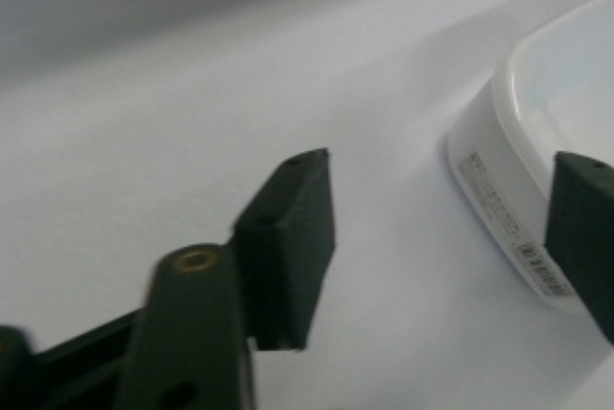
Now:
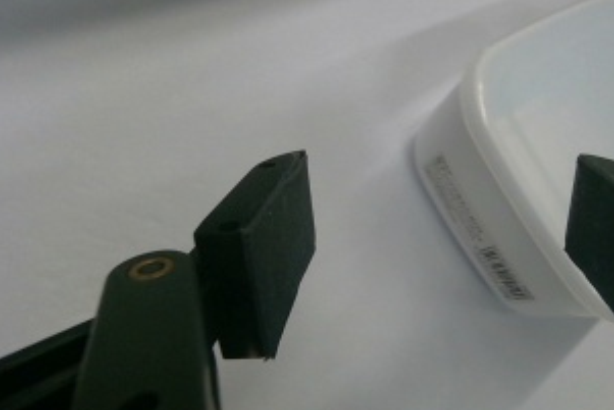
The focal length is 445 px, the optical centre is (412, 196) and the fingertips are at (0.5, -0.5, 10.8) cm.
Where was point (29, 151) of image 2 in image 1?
[81, 164]
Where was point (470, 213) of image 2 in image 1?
[506, 210]
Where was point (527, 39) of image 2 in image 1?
[560, 30]
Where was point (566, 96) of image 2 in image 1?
[602, 87]
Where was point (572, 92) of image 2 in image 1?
[608, 82]
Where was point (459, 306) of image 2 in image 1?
[496, 304]
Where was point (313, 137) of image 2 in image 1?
[346, 138]
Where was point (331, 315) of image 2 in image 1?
[363, 311]
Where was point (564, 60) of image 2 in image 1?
[599, 48]
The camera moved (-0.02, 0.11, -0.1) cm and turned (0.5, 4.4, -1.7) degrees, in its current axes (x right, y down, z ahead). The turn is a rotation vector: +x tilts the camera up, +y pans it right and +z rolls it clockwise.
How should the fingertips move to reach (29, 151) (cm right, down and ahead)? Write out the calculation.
Same point in image 1: (81, 164)
Lens distortion: small
With the camera's turn undone = (81, 164) rotated by (-0.5, -4.4, 1.7) degrees = (26, 155)
Disparity in y = 155 - 151 = 4 px, too small to triangulate
Depth ~ 14.5 cm
Right of the camera = (x - centre x) * depth / focal length = (29 - 412) * 14.5 / 445 = -12.5 cm
Down from the camera = (y - centre y) * depth / focal length = (151 - 196) * 14.5 / 445 = -1.5 cm
From the fingertips = (right, down, depth) - fingertips = (-12.5, -1.5, 14.5) - (0.5, -0.5, 10.8) = (-13.0, -1.0, 3.7) cm
Would closing now pinch that exact spot? no
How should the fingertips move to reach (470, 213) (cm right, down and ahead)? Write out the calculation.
Same point in image 1: (506, 210)
Lens distortion: small
With the camera's turn undone = (506, 210) rotated by (-0.5, -4.4, 1.7) degrees = (470, 216)
Disparity in y = 216 - 213 = 3 px, too small to triangulate
Depth ~ 17.1 cm
Right of the camera = (x - centre x) * depth / focal length = (470 - 412) * 17.1 / 445 = 2.2 cm
Down from the camera = (y - centre y) * depth / focal length = (213 - 196) * 17.1 / 445 = 0.7 cm
From the fingertips = (right, down, depth) - fingertips = (2.2, 0.7, 17.1) - (0.5, -0.5, 10.8) = (1.7, 1.2, 6.3) cm
Would closing now pinch that exact spot? no
